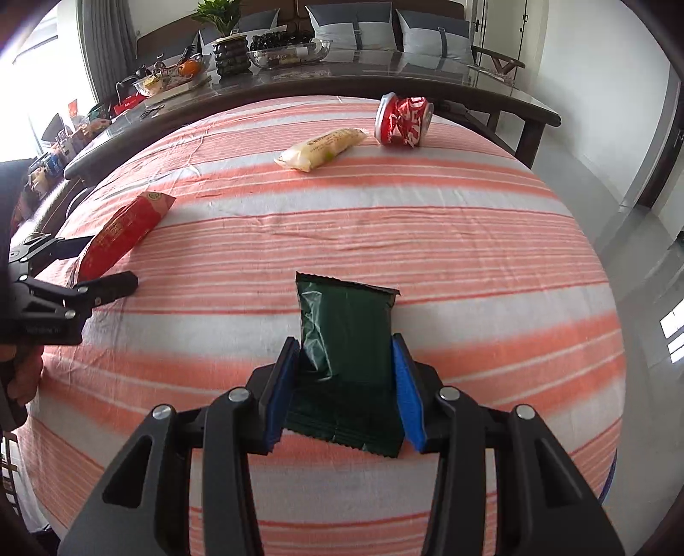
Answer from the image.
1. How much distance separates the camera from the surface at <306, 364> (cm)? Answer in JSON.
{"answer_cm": 11.2}
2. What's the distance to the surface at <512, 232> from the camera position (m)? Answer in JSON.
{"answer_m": 0.177}
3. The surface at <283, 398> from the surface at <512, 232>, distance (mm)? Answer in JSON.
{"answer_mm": 201}
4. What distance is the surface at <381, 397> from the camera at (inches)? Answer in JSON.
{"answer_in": 4.0}
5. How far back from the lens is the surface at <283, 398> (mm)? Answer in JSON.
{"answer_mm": 84}
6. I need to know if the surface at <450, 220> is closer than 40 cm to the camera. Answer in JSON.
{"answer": true}
